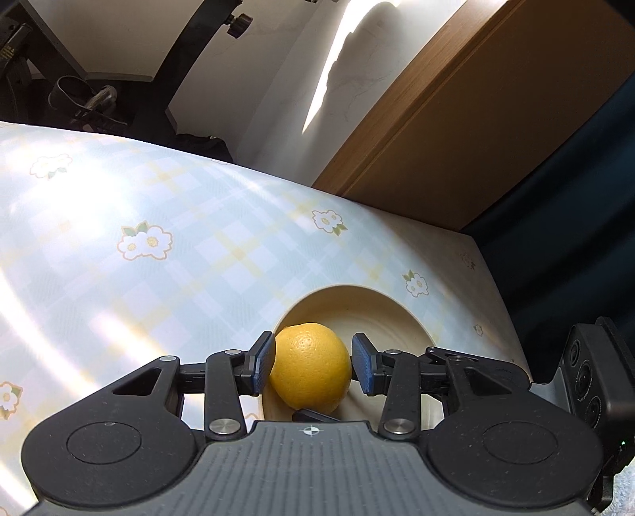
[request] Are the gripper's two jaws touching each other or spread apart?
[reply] The two jaws are spread apart.
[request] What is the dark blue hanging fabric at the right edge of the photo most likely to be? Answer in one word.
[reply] Curtain
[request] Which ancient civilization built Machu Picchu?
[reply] The Inca civilization built Machu Picchu in the 15th century.
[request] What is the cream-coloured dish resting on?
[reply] The dish is resting on a pale surface covered with a flower-patterned cloth.
[request] How far is the wooden panel at [476, 131] from me, looking through this camera (m)? Number only.
[reply] 0.347
